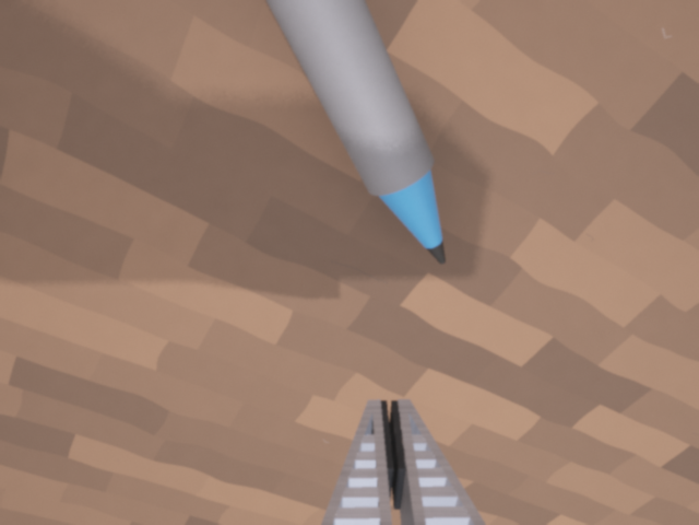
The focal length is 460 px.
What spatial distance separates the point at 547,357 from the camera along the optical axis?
0.154 meters

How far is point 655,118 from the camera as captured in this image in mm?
113

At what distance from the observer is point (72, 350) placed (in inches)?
5.78

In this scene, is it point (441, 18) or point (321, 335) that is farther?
point (321, 335)

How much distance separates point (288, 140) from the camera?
4.46 inches

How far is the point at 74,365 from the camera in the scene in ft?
0.493

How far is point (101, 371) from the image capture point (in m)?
0.152

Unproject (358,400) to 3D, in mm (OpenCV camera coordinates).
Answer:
(3, 49, 163)

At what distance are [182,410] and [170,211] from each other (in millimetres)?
79

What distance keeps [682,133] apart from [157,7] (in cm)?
12.8

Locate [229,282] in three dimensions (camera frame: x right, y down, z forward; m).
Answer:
(-0.035, 0.006, 0.135)

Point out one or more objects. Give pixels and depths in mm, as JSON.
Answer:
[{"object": "marker", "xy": [366, 106], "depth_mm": 93}]

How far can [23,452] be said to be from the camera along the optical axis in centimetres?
17.2

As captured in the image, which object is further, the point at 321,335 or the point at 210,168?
the point at 321,335

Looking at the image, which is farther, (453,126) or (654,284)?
(654,284)

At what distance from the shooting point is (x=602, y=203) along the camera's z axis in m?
0.125

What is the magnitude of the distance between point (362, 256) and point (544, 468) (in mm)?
128
